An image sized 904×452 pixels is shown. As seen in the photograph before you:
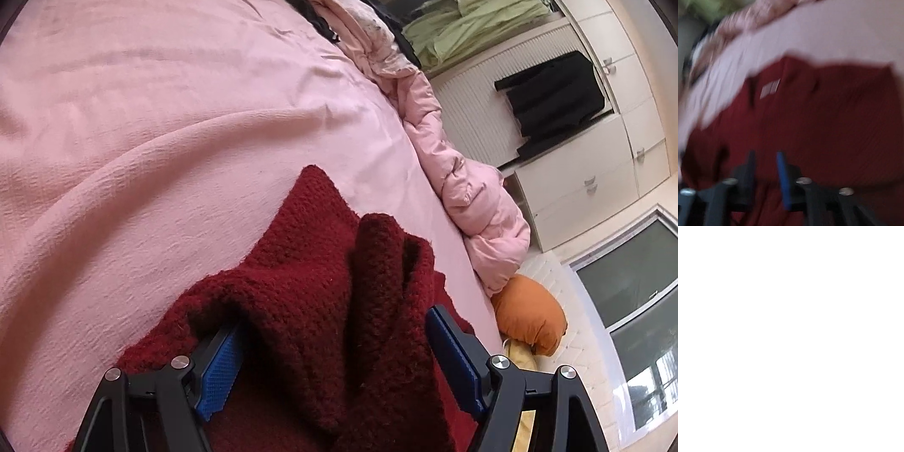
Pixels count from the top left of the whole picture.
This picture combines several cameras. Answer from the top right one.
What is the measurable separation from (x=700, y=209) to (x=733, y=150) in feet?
0.79

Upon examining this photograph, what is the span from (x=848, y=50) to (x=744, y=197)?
0.32 metres

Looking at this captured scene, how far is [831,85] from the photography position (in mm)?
234

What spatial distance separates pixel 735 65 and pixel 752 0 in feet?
3.97

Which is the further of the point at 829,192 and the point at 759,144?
the point at 759,144

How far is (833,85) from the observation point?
0.23m

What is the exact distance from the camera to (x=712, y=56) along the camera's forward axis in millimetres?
878

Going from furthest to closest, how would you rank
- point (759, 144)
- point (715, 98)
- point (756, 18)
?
point (756, 18), point (715, 98), point (759, 144)

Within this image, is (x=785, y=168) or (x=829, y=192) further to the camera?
(x=785, y=168)

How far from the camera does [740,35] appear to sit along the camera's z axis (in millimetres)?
812

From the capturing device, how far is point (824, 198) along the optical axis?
0.213 feet

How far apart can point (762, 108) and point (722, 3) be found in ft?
4.69

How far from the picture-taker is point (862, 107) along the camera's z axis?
183mm

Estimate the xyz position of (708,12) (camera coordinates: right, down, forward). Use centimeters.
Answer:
(-81.3, -112.8, 101.2)

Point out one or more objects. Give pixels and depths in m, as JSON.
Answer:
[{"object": "sweater", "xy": [823, 112], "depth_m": 0.214}, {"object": "white label", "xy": [769, 87], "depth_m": 0.342}]

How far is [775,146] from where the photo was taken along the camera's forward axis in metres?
0.23

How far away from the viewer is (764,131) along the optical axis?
10.10 inches

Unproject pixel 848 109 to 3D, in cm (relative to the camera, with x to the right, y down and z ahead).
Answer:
(8.7, -0.6, 19.4)
